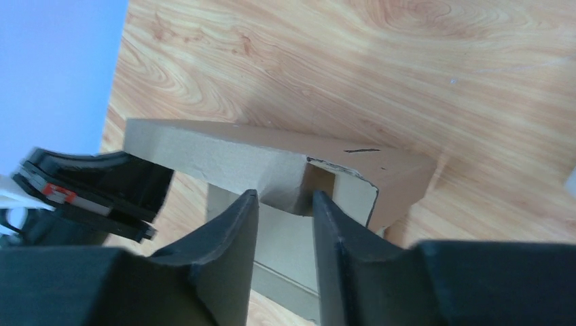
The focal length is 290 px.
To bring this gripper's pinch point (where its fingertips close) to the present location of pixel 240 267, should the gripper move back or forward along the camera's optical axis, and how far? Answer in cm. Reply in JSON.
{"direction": "back", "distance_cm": 5.8}

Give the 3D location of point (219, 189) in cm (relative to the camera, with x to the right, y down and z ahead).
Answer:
(-8.6, 3.7, 37.9)

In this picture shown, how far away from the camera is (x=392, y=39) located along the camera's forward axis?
0.250 meters

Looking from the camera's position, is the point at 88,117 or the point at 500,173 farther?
the point at 88,117

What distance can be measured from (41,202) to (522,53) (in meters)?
0.346

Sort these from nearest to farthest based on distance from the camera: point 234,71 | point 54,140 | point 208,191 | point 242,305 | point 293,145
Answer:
point 242,305
point 293,145
point 234,71
point 208,191
point 54,140

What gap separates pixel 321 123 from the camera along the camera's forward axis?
29.3 cm

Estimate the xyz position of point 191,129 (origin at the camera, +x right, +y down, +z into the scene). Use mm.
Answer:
(-67, -23, 208)

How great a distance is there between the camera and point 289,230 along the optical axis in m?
0.322

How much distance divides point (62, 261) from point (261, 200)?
0.127 meters

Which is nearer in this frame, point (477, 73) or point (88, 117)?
point (477, 73)

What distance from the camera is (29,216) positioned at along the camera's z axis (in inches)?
8.51

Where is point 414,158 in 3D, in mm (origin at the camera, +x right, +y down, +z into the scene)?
(97, -2, 217)

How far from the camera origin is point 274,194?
0.503 feet

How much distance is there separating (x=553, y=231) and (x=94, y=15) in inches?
26.46

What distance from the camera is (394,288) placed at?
0.136 feet

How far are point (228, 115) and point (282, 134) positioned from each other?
0.434 feet

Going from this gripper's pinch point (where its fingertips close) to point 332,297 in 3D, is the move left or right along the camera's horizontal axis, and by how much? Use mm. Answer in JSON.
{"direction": "right", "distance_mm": 18}

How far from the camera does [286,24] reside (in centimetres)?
31.0

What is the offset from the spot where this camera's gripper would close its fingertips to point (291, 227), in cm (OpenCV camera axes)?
(1.3, 5.4, 17.1)

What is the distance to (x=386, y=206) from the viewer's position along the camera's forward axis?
146mm

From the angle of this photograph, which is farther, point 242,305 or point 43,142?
point 43,142

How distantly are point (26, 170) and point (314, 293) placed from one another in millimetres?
278

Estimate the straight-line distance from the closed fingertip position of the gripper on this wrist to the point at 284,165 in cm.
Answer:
1.7

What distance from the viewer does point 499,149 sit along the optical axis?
212mm

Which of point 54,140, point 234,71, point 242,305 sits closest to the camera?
point 242,305

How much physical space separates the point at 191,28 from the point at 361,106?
0.269 meters
